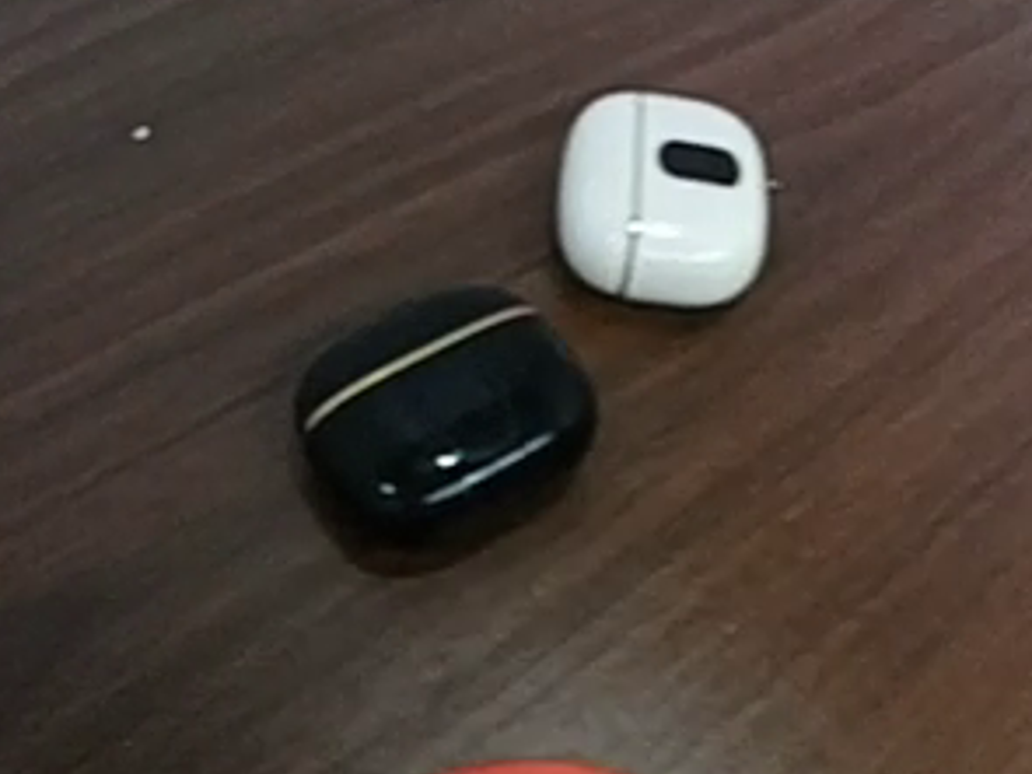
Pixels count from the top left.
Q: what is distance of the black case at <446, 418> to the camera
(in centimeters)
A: 21.2
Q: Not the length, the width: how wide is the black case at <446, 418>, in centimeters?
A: 5.2
